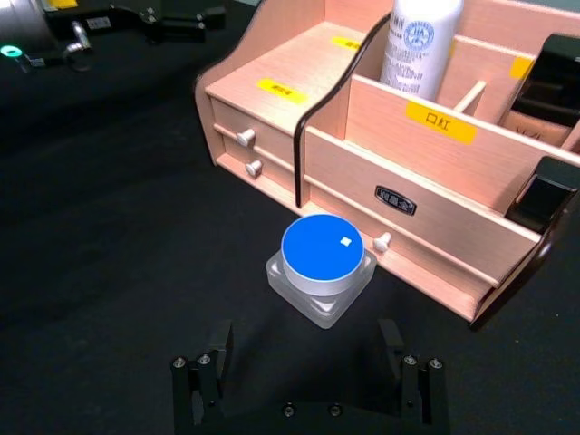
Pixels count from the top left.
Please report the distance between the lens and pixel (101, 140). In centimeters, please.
40.2 cm
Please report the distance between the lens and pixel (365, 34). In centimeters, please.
36.0 cm
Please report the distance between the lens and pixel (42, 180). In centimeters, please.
36.4 cm
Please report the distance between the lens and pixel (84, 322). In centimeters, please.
26.5 cm
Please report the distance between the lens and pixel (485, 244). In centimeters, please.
20.9 cm
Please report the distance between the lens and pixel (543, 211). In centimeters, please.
18.0 cm
